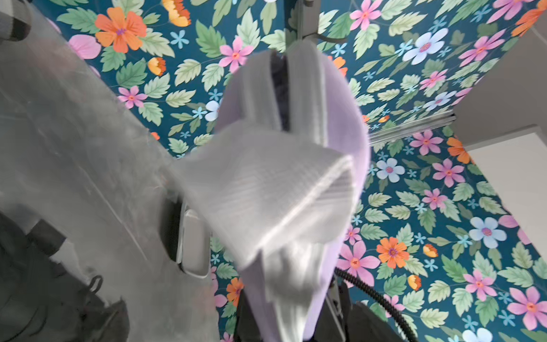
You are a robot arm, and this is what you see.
Query: What's the extra depth of point (512, 334) beyond point (186, 322)? In inches, please.
Result: 8.0
Query: What distance is point (35, 101) from the camera at? In inches, please.
Result: 10.1
Query: What's the camera's distance to point (42, 151)? In inches, please.
Result: 9.8
Query: which one closer to camera, point (114, 37) or point (138, 144)?
Result: point (114, 37)
Query: How far is point (35, 101) from point (138, 144)? In inches, please.
Result: 8.9
Query: Could you tell me how far apart point (361, 37) and point (42, 151) really are? In inches, please.
Result: 23.1
